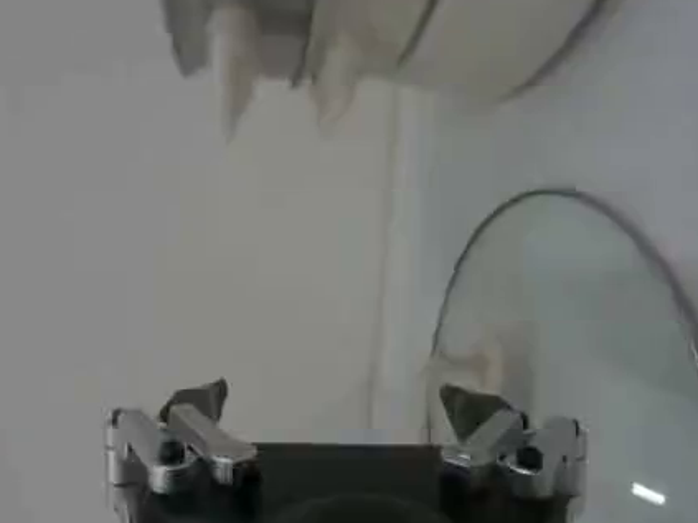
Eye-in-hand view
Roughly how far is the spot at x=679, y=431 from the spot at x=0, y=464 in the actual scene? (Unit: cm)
About 66.6 centimetres.
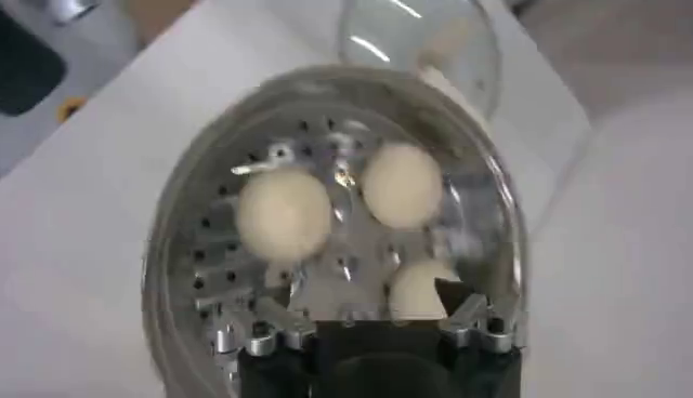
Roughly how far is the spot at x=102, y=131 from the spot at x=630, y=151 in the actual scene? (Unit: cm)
About 75.0 centimetres.
